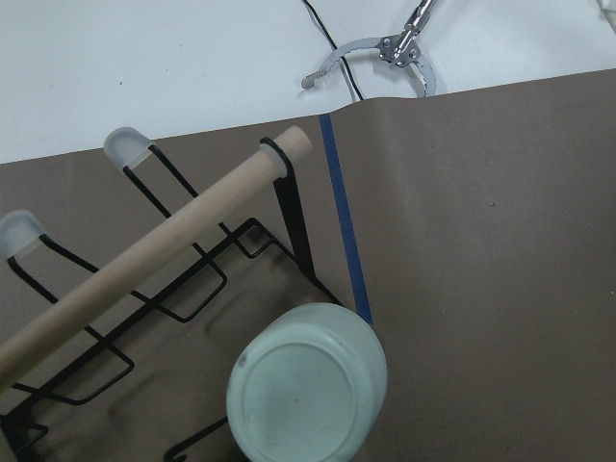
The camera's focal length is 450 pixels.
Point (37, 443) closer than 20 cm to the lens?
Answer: No.
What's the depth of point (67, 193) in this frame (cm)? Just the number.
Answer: 39.3
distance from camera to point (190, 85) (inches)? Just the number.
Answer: 22.5
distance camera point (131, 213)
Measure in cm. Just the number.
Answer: 38.2
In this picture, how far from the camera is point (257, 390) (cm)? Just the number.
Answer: 17.4
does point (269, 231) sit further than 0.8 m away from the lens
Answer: No.
